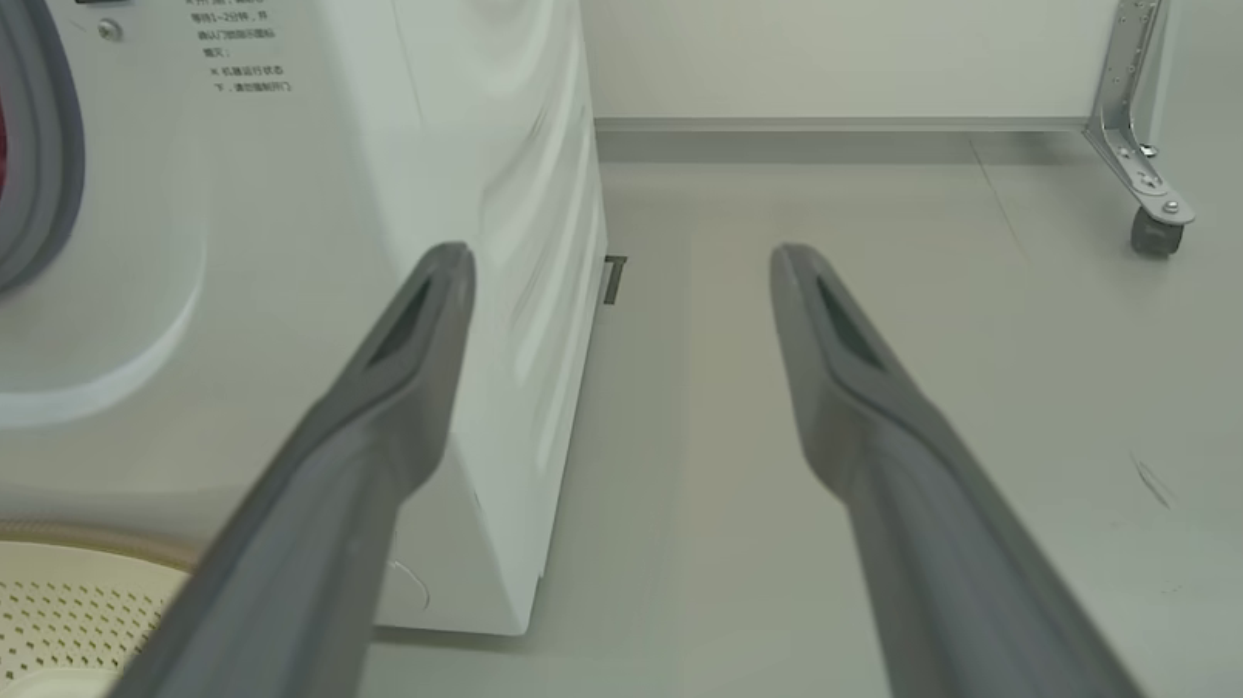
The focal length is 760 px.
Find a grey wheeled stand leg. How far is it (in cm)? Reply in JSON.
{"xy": [1166, 215], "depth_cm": 77.5}
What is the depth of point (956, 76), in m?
0.90
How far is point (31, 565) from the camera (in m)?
0.50
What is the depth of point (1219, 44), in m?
1.23
